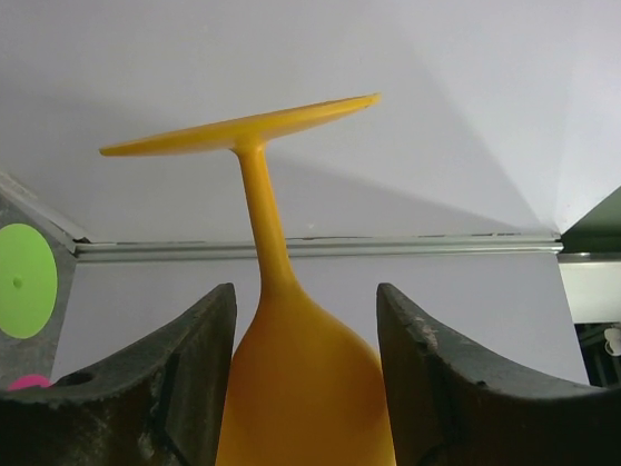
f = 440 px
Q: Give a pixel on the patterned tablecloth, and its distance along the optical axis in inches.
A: I don't see a patterned tablecloth.
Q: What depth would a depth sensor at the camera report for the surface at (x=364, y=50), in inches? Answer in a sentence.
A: The distance between the camera and the surface at (x=364, y=50) comes out to 16.6 in.
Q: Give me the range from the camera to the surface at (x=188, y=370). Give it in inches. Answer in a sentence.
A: In camera coordinates, the surface at (x=188, y=370) has a depth of 3.6 in.
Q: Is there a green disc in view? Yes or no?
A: Yes.
